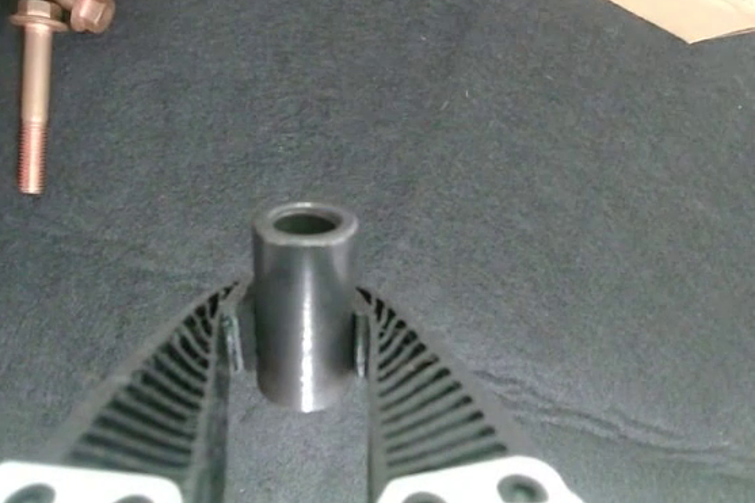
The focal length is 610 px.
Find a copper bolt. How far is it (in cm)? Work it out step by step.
Location: (39, 16)
Opposite edges: (38, 0), (44, 154)
Size in pixels = sqrt((44 - 38)^2 + (154 - 0)^2) = 154 px
True size: about 5.9 cm
Distance from the camera = focal length * true size / size in pixels = 610 * 5.9 / 154 = 23.4 cm
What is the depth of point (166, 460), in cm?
8.3
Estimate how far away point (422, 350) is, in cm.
10.5
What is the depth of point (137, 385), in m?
0.094
